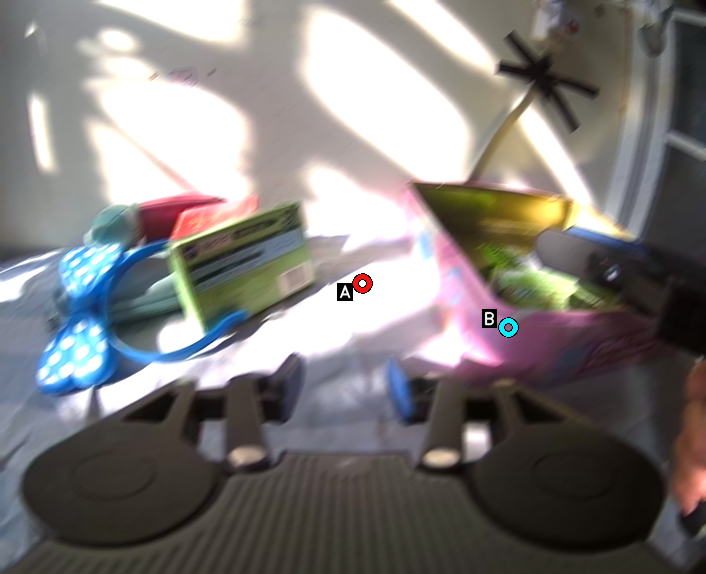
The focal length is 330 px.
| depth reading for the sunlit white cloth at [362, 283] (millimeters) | 326 |
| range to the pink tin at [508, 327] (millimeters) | 181 |
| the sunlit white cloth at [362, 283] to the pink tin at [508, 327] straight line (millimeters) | 168 |
